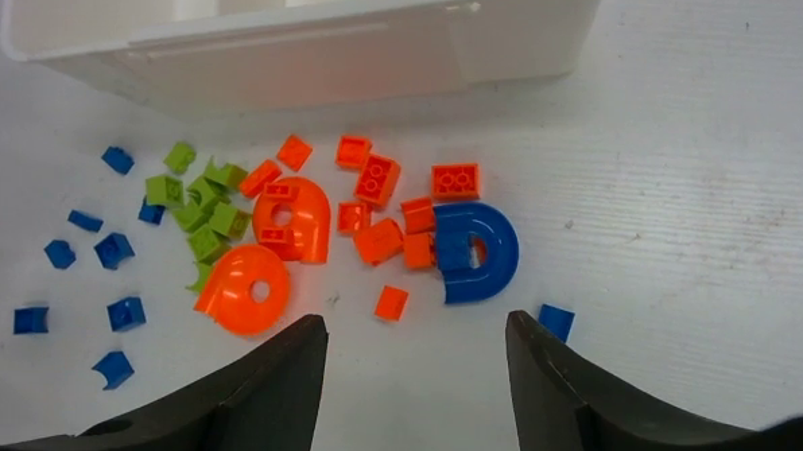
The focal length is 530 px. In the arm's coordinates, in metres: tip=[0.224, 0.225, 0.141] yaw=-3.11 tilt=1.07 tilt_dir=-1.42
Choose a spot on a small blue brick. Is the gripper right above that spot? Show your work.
Small blue brick: pixel (127, 315)
Where the gripper would land: (479, 336)
Gap right in the picture ≈ -0.200 m
Gap up in the picture ≈ 0.014 m
Picture right, in the arm's axes = (cos(yaw), sin(yaw)) = (cos(-3.11), sin(-3.11)) = (-1.000, -0.032)
Picture up, in the arm's axes = (-sin(yaw), cos(yaw)) = (0.032, -1.000)
Move = gap right × picture right + gap up × picture up = -0.200 × (-1.000, -0.032) + 0.014 × (0.032, -1.000) = (0.200, -0.008) m
Target = tip + move = (0.224, 0.225) + (0.200, -0.008) = (0.424, 0.217) m
Distance to move = √(0.200² + (-0.008)²) = 0.200 m
Lined up (within 0.02 m)? 0.200 ≥ 0.02, so no
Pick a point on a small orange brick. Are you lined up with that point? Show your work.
Small orange brick: pixel (394, 299)
Where the gripper would land: (479, 336)
Gap right in the picture ≈ -0.039 m
Gap up in the picture ≈ 0.018 m
Picture right, in the arm's axes = (cos(yaw), sin(yaw)) = (cos(-3.11), sin(-3.11)) = (-1.000, -0.032)
Picture up, in the arm's axes = (-sin(yaw), cos(yaw)) = (0.032, -1.000)
Move = gap right × picture right + gap up × picture up = -0.039 × (-1.000, -0.032) + 0.018 × (0.032, -1.000) = (0.040, -0.017) m
Target = tip + move = (0.224, 0.225) + (0.040, -0.017) = (0.264, 0.208) m
Distance to move = √(0.040² + (-0.017)²) = 0.043 m
Lined up (within 0.02 m)? 0.043 ≥ 0.02, so no
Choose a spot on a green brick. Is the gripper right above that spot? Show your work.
Green brick: pixel (163, 187)
Where the gripper would land: (479, 336)
Gap right in the picture ≈ -0.173 m
Gap up in the picture ≈ 0.086 m
Picture right, in the arm's axes = (cos(yaw), sin(yaw)) = (cos(-3.11), sin(-3.11)) = (-1.000, -0.032)
Picture up, in the arm's axes = (-sin(yaw), cos(yaw)) = (0.032, -1.000)
Move = gap right × picture right + gap up × picture up = -0.173 × (-1.000, -0.032) + 0.086 × (0.032, -1.000) = (0.176, -0.080) m
Target = tip + move = (0.224, 0.225) + (0.176, -0.080) = (0.400, 0.145) m
Distance to move = √(0.176² + (-0.080)²) = 0.193 m
Lined up (within 0.02 m)? 0.193 ≥ 0.02, so no
